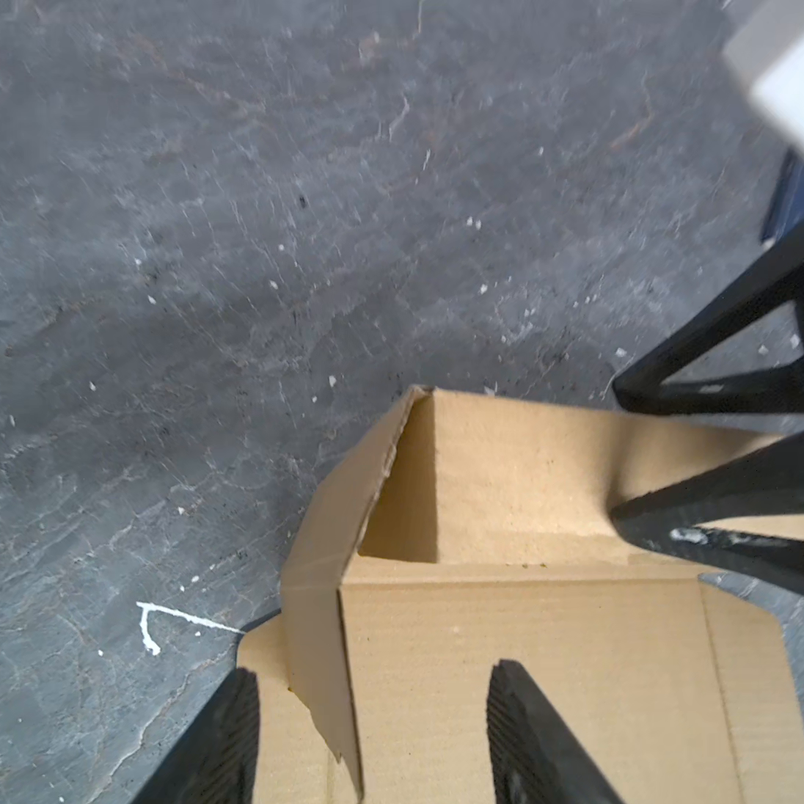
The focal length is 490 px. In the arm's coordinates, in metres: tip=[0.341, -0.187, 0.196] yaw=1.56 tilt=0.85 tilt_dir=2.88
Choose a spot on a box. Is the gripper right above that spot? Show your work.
Box: pixel (461, 560)
Where the gripper would land: (278, 645)
Offset right in the image ≈ 0.033 m
Offset up in the image ≈ 0.027 m
Image right, in the arm's axes = (cos(yaw), sin(yaw)) = (cos(1.56), sin(1.56)) = (0.011, 1.000)
Image up, in the arm's axes = (-sin(yaw), cos(yaw)) = (-1.000, 0.011)
Move = offset right × image right + offset up × image up = 0.033 × (0.011, 1.000) + 0.027 × (-1.000, 0.011) = (-0.027, 0.033) m
Target = tip + move = (0.341, -0.187) + (-0.027, 0.033) = (0.314, -0.154) m
Distance to move = √((-0.027)² + 0.033²) = 0.043 m
Lined up (within 0.02 m)? 0.043 ≥ 0.02, so no
